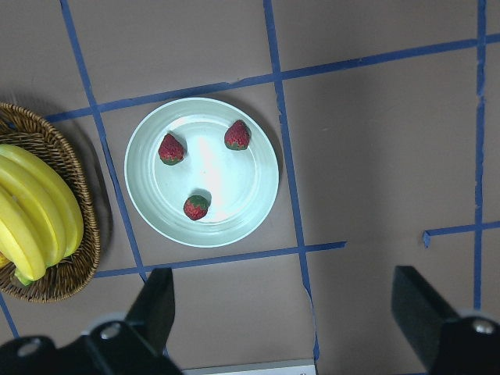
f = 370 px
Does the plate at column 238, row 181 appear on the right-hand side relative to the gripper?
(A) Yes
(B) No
B
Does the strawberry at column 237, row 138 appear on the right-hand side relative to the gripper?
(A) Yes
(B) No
B
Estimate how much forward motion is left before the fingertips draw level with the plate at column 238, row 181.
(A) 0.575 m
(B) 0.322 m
B
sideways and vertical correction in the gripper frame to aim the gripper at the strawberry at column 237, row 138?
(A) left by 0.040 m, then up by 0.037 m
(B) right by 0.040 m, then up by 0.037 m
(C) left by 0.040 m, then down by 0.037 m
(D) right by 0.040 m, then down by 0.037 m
A
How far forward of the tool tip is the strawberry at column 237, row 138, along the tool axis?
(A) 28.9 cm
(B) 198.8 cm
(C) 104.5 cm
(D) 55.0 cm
A
